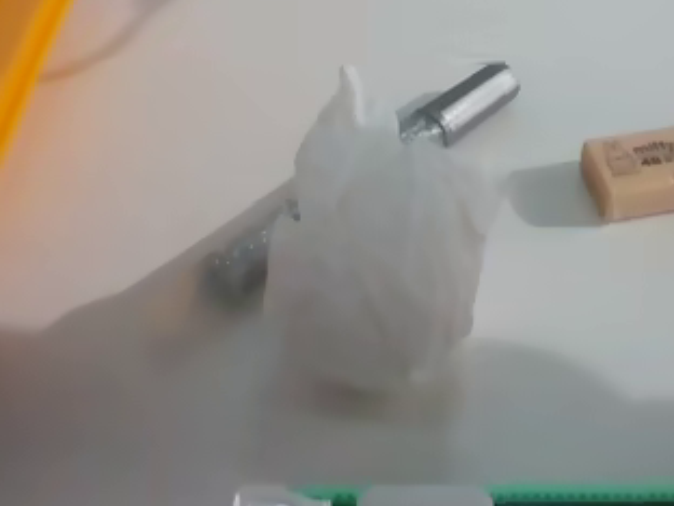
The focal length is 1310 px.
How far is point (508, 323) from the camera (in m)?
0.327
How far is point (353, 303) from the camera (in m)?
0.290
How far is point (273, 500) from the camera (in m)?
0.278
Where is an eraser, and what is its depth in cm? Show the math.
Position in the image: (638, 174)
Endpoints: (645, 133), (657, 212)
Apparent size = √((657 - 645)² + (212 - 133)²) = 80 px
True size ≈ 2.2 cm
Distance = focal length · true size / apparent size = 1310 · 2.2 / 80 = 36.0 cm
